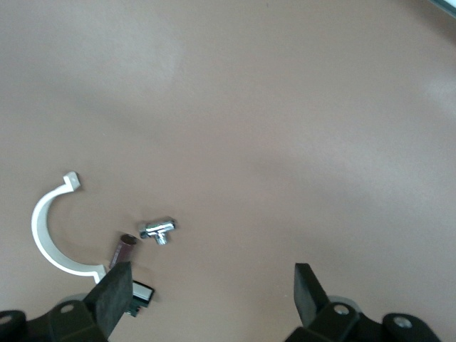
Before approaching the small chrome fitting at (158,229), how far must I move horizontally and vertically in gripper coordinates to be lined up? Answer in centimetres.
11 centimetres left and 6 centimetres down
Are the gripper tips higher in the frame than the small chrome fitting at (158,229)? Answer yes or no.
no
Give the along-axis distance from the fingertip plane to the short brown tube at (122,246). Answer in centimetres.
29 centimetres
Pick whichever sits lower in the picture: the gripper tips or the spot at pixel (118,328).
the spot at pixel (118,328)
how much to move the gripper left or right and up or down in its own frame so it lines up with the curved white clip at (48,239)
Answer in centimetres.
31 centimetres left and 8 centimetres down
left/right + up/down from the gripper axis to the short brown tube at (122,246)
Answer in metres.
0.17 metres left and 0.09 metres down
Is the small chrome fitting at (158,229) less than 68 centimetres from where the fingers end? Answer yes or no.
yes
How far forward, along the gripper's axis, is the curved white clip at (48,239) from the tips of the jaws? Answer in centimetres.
31 centimetres
